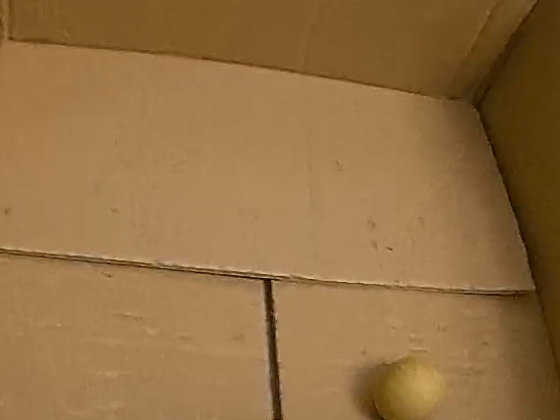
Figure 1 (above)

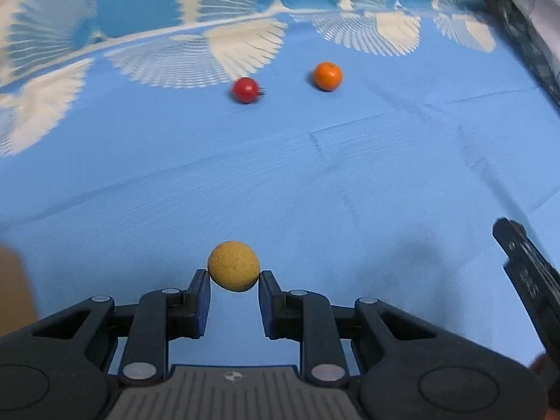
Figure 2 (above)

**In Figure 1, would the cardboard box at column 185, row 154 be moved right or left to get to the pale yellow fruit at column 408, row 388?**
right

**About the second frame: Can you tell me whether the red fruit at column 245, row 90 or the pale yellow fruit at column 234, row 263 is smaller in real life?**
pale yellow fruit

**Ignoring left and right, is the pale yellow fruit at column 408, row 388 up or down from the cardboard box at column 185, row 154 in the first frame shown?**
down

